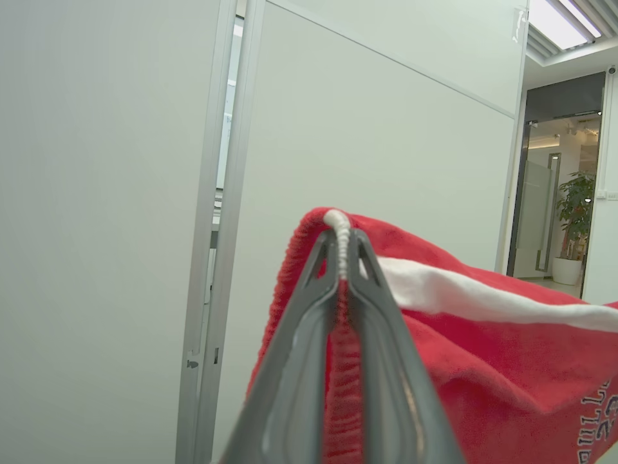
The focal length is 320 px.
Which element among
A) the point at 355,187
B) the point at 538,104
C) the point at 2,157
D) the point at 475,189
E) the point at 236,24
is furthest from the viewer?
the point at 538,104

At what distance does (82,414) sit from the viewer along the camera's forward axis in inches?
22.94

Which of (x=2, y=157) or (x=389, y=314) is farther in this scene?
(x=2, y=157)

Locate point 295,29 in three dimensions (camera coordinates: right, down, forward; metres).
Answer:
(-0.027, -0.417, 0.627)

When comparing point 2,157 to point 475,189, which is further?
point 475,189

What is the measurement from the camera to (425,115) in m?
0.796

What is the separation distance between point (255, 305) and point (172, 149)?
35.7 centimetres

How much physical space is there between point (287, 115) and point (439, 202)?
508 millimetres

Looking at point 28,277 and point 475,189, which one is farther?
point 475,189

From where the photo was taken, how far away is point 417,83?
0.769 metres

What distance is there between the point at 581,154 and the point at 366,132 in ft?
10.893

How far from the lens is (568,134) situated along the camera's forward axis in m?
2.809

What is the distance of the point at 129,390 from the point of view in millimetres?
613

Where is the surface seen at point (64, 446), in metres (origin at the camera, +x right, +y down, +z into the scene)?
(-0.433, 0.381, 0.575)

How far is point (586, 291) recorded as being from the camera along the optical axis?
263.9cm

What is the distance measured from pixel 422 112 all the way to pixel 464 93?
18.5 cm

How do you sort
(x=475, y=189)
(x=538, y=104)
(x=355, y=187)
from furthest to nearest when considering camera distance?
(x=538, y=104), (x=475, y=189), (x=355, y=187)

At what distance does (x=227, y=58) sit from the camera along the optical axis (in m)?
0.597

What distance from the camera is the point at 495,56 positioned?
34.94 inches

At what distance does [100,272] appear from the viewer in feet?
1.862

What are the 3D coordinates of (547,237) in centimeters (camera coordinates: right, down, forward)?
(288.8, 6.7, 352.6)

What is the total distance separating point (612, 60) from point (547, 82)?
507 millimetres

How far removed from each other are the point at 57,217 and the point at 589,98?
3562mm
